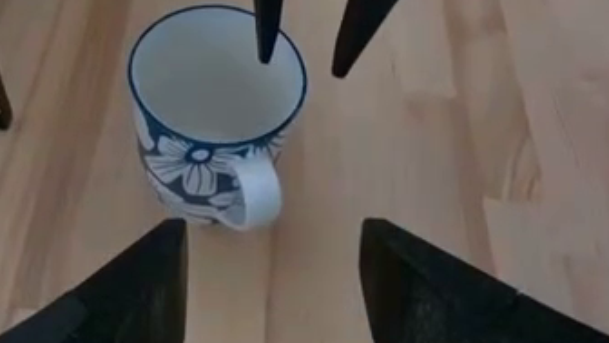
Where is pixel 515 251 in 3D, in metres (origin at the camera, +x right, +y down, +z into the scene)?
(0.130, 0.049, 0.387)

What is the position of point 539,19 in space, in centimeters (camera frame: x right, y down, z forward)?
(19.2, -12.7, 50.9)

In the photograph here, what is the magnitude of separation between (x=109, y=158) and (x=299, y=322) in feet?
0.495

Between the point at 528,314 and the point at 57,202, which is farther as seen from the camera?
the point at 57,202

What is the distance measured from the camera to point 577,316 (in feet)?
1.227

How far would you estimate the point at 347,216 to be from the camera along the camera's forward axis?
0.372 metres

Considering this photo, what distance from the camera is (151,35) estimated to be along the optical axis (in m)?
0.272

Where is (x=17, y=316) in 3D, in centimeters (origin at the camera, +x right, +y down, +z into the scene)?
(-15.2, 7.7, 29.6)

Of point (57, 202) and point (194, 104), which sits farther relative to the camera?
point (57, 202)

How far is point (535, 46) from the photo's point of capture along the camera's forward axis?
1.608 ft

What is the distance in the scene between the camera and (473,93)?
448mm

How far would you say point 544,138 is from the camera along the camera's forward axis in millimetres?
441

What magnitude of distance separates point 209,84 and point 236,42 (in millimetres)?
25

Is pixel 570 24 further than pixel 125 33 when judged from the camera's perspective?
Yes

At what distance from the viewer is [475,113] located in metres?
0.439

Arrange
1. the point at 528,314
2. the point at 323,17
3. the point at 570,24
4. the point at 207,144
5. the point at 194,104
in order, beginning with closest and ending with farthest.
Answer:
the point at 528,314
the point at 207,144
the point at 194,104
the point at 323,17
the point at 570,24

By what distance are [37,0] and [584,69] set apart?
0.424 metres

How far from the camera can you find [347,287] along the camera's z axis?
34.9 centimetres

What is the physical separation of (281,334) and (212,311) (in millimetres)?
40

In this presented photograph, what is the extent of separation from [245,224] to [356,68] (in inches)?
8.05

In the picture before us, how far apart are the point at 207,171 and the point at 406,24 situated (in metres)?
0.269

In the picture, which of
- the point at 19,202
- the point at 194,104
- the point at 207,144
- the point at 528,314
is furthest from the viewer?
the point at 19,202

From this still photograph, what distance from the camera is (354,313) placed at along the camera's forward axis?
34.2cm
